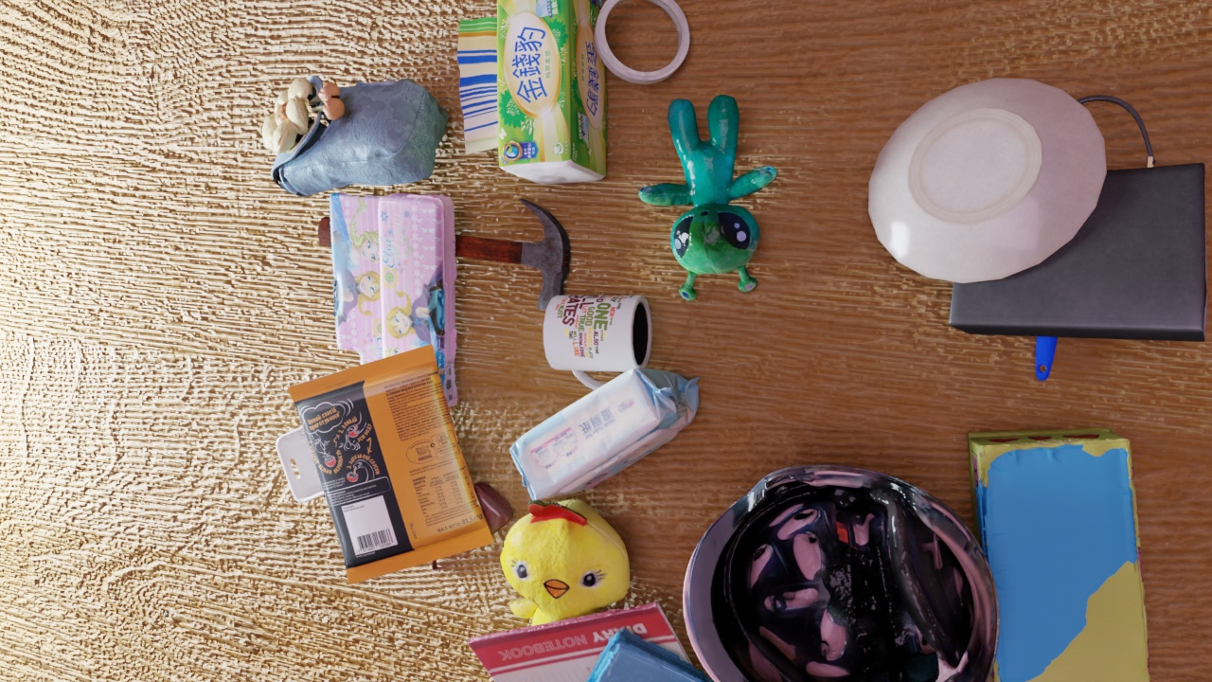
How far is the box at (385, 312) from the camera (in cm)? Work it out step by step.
Edges: (448, 198), (448, 404)
Real span ≈ 22.3 cm
Span in the image = 404 − 198 = 206 px
Focal length ≈ 870 px
Distance = focal length × real span ÷ span in the image = 870 × 22.3 ÷ 206 = 94.2 cm
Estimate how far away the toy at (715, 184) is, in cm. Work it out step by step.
Edges: (722, 94), (686, 300)
Real span ≈ 19.9 cm
Span in the image = √((722 − 686)² + (300 − 94)²) = 209 px
Distance = focal length × real span ÷ span in the image = 870 × 19.9 ÷ 209 = 82.8 cm
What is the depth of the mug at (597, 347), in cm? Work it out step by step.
Edges: (543, 342), (652, 342)
Real span ≈ 10.9 cm
Span in the image = 652 − 543 = 109 px
Distance = focal length × real span ÷ span in the image = 870 × 10.9 ÷ 109 = 87.0 cm
